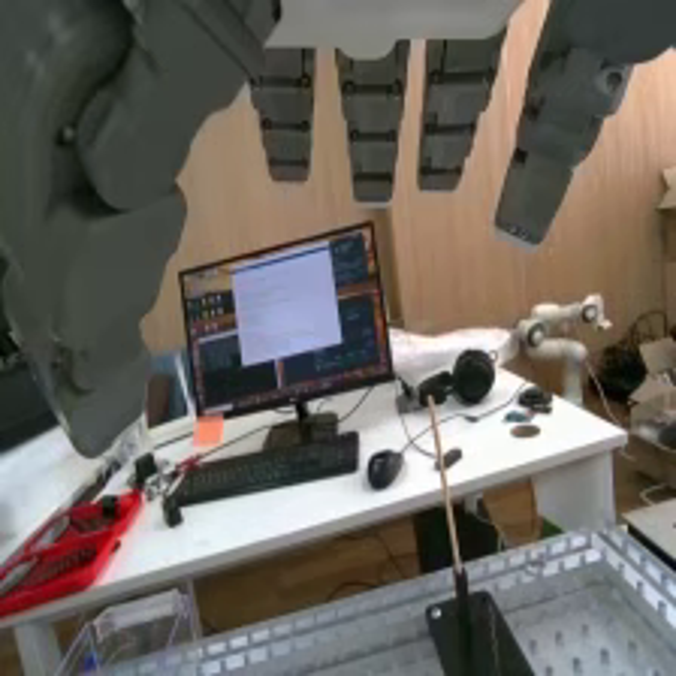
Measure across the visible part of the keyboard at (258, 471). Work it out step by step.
True size ≈ 42.5 cm
Endpoints: (177, 489), (357, 451)
Size in pixels = √((357 - 177)² + (489 - 451)²) = 184 px
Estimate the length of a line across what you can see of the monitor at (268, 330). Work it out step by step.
True size ≈ 53.0 cm
Endpoints: (189, 341), (384, 314)
Size in pixels = √((384 - 189)² + (341 - 314)²) = 197 px
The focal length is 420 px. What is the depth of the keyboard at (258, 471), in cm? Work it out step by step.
Distance from the camera = focal length · true size / size in pixels = 420 · 42.5 / 184 = 97.0 cm
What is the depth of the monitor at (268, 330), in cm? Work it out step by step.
Distance from the camera = focal length · true size / size in pixels = 420 · 53.0 / 197 = 113.0 cm
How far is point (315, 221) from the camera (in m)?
2.797
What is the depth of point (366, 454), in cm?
95.2
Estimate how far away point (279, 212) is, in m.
2.776
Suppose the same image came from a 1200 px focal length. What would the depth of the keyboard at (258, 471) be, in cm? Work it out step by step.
Distance from the camera = focal length · true size / size in pixels = 1200 · 42.5 / 184 = 277.2 cm
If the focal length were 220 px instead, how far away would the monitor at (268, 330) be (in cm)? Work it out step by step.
Distance from the camera = focal length · true size / size in pixels = 220 · 53.0 / 197 = 59.2 cm
